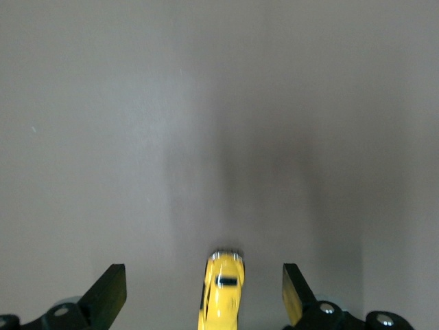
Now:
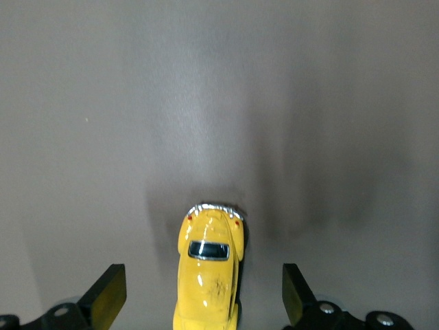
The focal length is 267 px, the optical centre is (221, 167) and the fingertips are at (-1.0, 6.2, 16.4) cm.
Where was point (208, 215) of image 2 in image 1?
[223, 258]
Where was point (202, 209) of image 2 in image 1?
[219, 254]
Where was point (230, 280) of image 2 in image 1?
[238, 297]
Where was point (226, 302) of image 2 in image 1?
[235, 313]
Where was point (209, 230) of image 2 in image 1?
[224, 267]
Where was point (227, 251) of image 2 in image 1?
[236, 281]
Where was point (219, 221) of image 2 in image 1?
[230, 261]
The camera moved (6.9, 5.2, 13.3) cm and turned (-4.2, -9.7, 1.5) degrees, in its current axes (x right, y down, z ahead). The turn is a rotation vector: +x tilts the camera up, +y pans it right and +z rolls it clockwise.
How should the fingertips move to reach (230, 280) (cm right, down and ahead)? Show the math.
Match in image 1: (238, 297)
Lens distortion: small
With the camera's turn undone = (238, 297) rotated by (4.2, 9.7, -1.5) degrees = (286, 275)
Disparity in x = 286 - 230 = 56 px
Pixels from centre = 286 - 221 = 65 px
Depth = (focal length * move right - pixels from centre * move ahead) / disparity = (267 * 6.9 - 65 * 13.3) / 56 = (1842.3 - 864.5) / 56 = 977.8 / 56 = 17.5 cm
Right of the camera = (x - centre x) * depth / focal length = (230 - 221) * 17.5 / 267 = 0.6 cm
Down from the camera = (y - centre y) * depth / focal length = (280 - 167) * 17.5 / 267 = 7.4 cm
From the fingertips = (right, down, depth) - fingertips = (0.6, 7.4, 17.5) - (-1.0, 6.2, 16.4) = (1.6, 1.2, 1.1) cm
Is that point where the fingertips would close? maybe
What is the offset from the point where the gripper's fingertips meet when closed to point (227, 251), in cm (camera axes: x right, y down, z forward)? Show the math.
Match in image 1: (236, 281)
Lens distortion: small
With the camera's turn undone = (236, 281) rotated by (4.2, 9.7, -1.5) degrees = (284, 260)
Disparity in x = 284 - 227 = 57 px
Pixels from centre = 284 - 221 = 63 px
Depth = (focal length * move right - pixels from centre * move ahead) / disparity = (267 * 6.9 - 63 * 13.3) / 57 = (1842.3 - 837.9) / 57 = 1004.4 / 57 = 17.6 cm
Right of the camera = (x - centre x) * depth / focal length = (227 - 221) * 17.6 / 267 = 0.4 cm
Down from the camera = (y - centre y) * depth / focal length = (251 - 167) * 17.6 / 267 = 5.5 cm
From the fingertips = (right, down, depth) - fingertips = (0.4, 5.5, 17.6) - (-1.0, 6.2, 16.4) = (1.4, -0.7, 1.2) cm
Is that point where the fingertips would close? maybe
